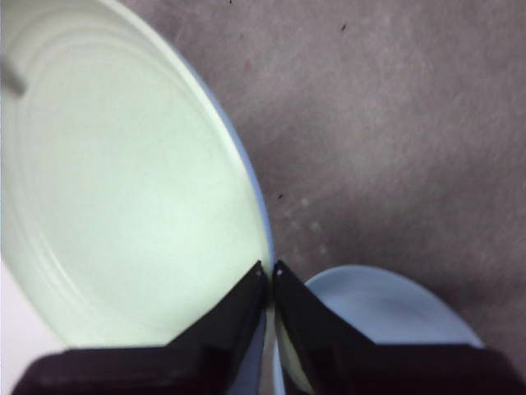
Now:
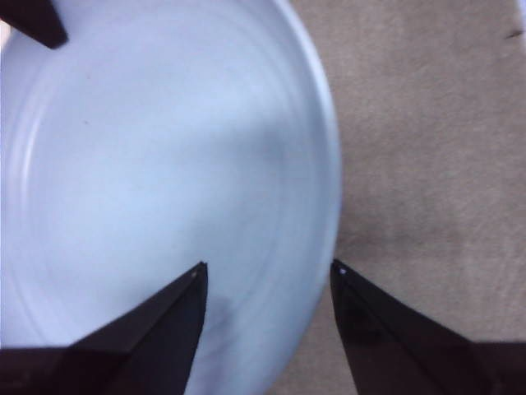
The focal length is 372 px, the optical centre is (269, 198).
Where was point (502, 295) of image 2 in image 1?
out of view
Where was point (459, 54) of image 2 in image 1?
[496, 74]
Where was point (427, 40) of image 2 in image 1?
[455, 68]
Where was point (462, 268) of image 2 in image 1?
out of view
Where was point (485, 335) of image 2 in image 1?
out of view
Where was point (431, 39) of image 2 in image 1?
[459, 65]
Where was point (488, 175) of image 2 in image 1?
out of view
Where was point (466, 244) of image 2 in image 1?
out of view
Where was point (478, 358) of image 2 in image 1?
on the gripper
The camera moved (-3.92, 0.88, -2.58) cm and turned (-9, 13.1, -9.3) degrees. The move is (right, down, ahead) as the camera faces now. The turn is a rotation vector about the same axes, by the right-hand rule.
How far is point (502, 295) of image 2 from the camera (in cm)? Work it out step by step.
Match in image 1: out of view, so can't triangulate
Depth ≈ 26.5 cm
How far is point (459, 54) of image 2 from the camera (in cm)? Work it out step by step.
Match in image 1: (496, 74)
Lens distortion: small
With the camera's turn undone = (496, 74) rotated by (9, -13.1, 9.3) degrees = (421, 54)
Disparity in x = 421 - 459 = -38 px
Pixels from centre = 421 - 269 = 152 px
Depth = (focal length × move right - pixels from centre × move ahead) / disparity = (372 × (-3.92) - 152 × (-2.58)) / (-38) = (-1458.24 - (-392.16)) / (-38) = -1066.08 / (-38) = 28.1 cm
